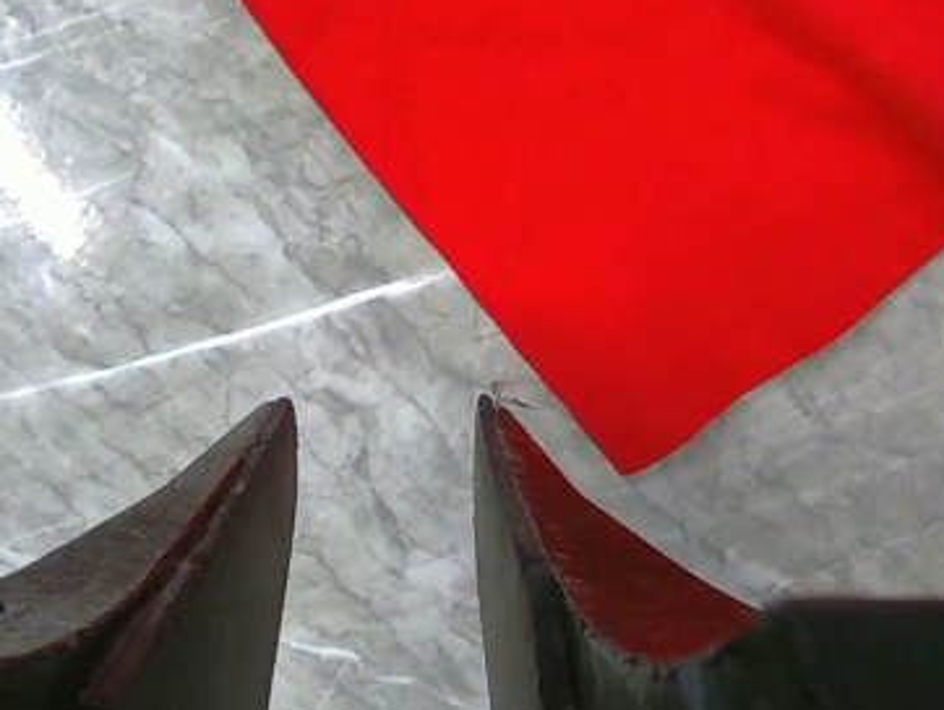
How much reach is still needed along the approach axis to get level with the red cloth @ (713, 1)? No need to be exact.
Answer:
4 inches
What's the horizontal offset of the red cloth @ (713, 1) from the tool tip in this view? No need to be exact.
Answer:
3 inches right
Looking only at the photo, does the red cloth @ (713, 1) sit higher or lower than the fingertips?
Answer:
higher
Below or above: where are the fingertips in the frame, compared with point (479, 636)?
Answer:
above
